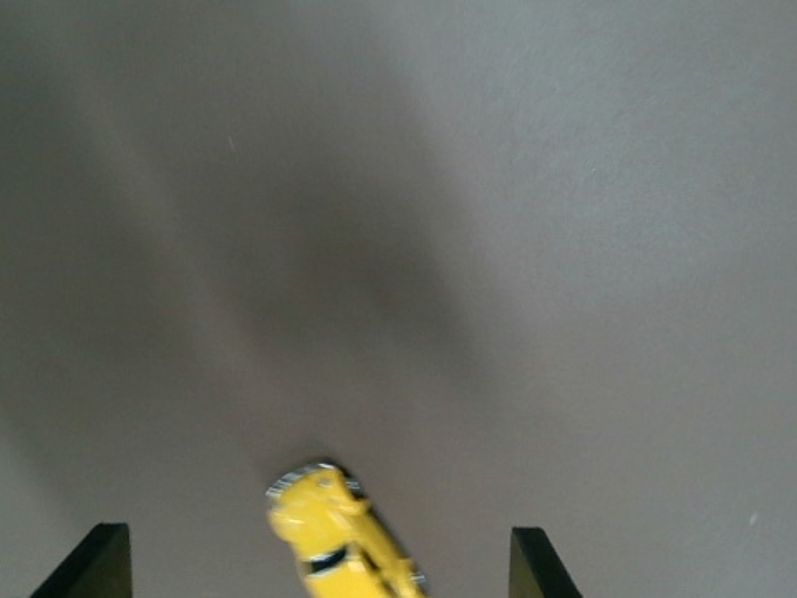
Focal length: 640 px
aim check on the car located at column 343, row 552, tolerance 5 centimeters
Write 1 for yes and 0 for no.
0
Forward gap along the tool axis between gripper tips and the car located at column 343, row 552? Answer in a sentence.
In the gripper's forward direction, the gap from the tips to the car located at column 343, row 552 measures 16 centimeters.
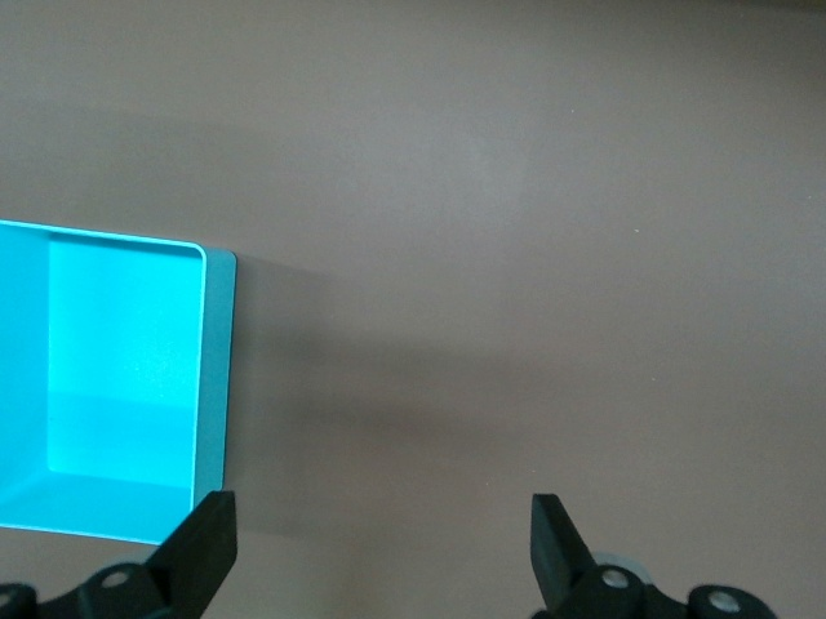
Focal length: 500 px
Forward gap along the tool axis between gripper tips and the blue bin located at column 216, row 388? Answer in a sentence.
In the gripper's forward direction, the gap from the tips to the blue bin located at column 216, row 388 measures 39 centimeters.
